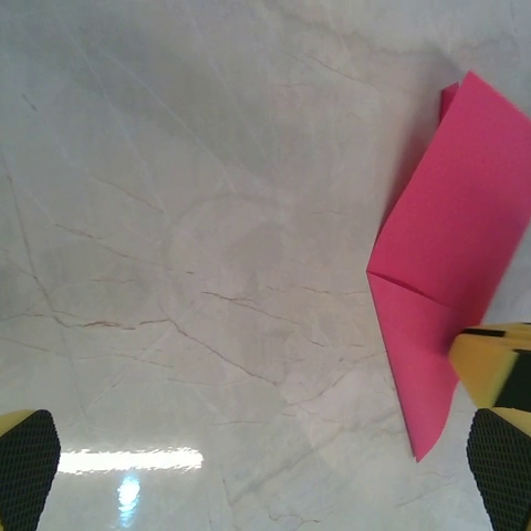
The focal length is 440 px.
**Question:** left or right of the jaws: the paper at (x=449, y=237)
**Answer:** right

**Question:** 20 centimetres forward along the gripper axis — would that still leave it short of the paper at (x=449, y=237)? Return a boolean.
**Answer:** false

